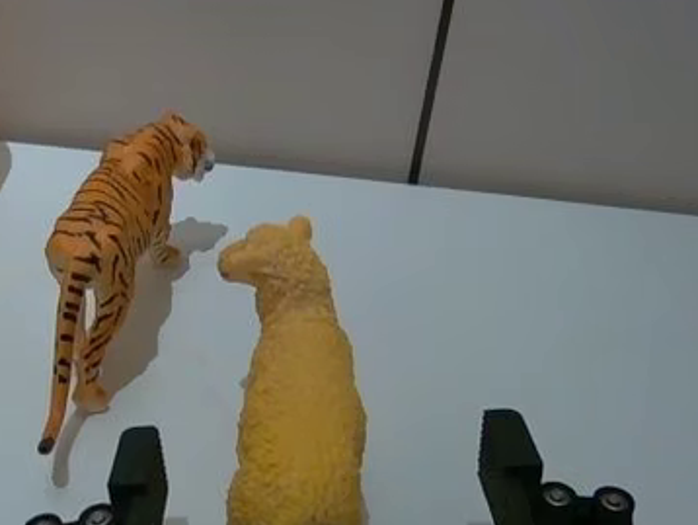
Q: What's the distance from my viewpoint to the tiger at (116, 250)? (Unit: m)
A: 0.214
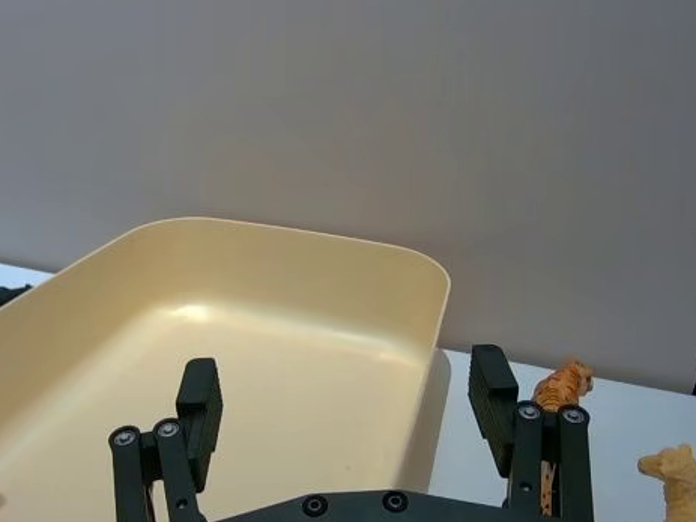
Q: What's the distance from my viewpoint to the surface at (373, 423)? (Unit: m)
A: 0.391
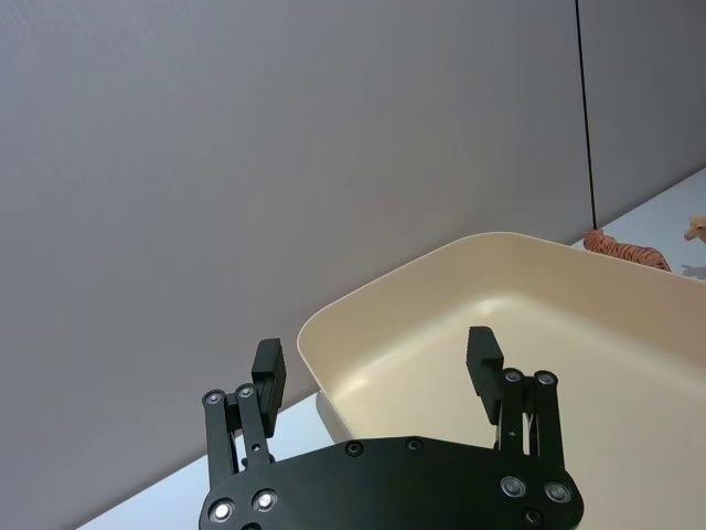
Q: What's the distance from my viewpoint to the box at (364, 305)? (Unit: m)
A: 0.409
